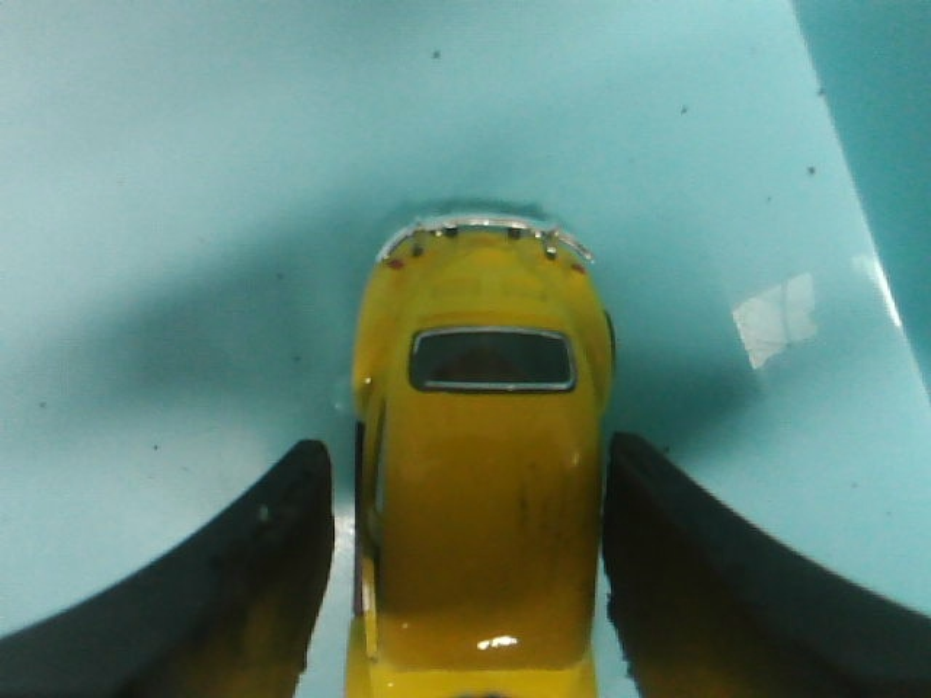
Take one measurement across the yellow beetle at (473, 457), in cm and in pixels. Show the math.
Real size ≈ 3.8 cm
Endpoints: (359, 455), (600, 460)
Size in pixels = sqrt((600 - 359)^2 + (460 - 455)^2) = 241 px
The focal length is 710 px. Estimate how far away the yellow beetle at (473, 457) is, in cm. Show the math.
Distance from the camera = focal length * real size / size in pixels = 710 * 3.8 / 241 = 11.2 cm
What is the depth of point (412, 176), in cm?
13.8
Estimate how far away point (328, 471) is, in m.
0.11
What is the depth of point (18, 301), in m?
0.14
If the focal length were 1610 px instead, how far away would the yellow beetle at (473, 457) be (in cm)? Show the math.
Distance from the camera = focal length * real size / size in pixels = 1610 * 3.8 / 241 = 25.4 cm
